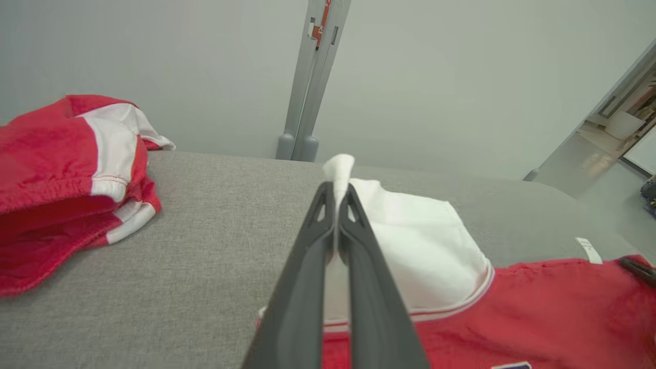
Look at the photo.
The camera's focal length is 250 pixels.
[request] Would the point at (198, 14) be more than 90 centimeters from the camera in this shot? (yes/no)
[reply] no
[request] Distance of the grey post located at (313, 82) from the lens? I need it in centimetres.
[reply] around 55.9 centimeters
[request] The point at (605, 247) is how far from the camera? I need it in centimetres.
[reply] around 40.2 centimeters
